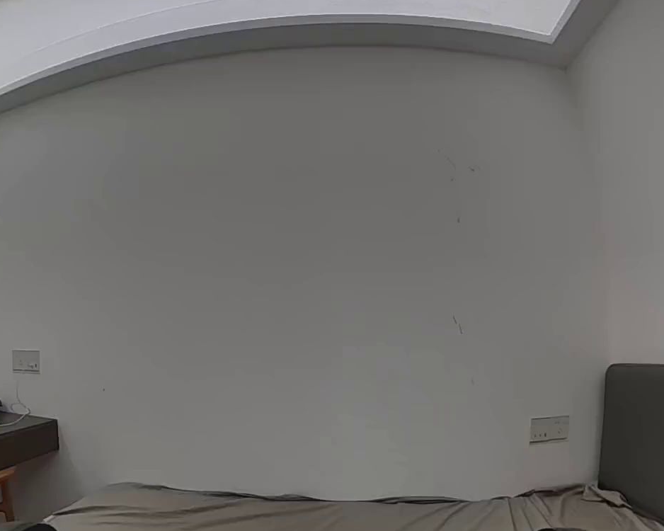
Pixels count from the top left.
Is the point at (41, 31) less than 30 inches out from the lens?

no

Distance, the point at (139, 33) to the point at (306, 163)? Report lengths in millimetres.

approximately 1044 millimetres

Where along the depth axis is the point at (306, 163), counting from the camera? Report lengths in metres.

approximately 1.53 metres

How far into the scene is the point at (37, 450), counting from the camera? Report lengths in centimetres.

approximately 117 centimetres

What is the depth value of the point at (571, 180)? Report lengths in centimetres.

approximately 152 centimetres

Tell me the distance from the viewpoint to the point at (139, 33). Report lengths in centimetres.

approximately 156 centimetres

